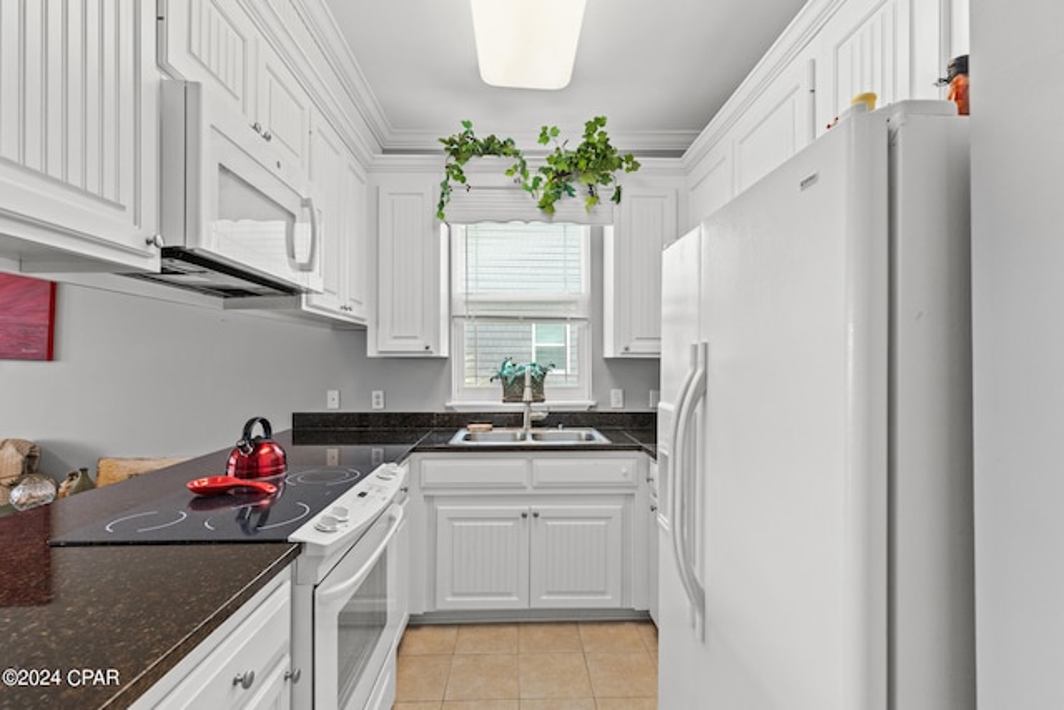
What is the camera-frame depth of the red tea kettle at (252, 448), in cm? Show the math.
Opposite edges: (256, 416), (256, 479)
True size parallel to the image plane ≈ 20.2 cm
Size in pixels = 479 − 416 = 63 px
Focal length ≈ 560 px
Distance from the camera = focal length × true size ÷ size in pixels = 560 × 20.2 ÷ 63 = 179.6 cm
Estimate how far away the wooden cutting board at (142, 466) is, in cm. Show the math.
Opposite edges: (95, 482), (183, 459)
True size parallel to the image plane ≈ 38.7 cm
Size in pixels = √((183 − 95)² + (482 − 459)²) = 91 px
Distance from the camera = focal length × true size ÷ size in pixels = 560 × 38.7 ÷ 91 = 238.2 cm
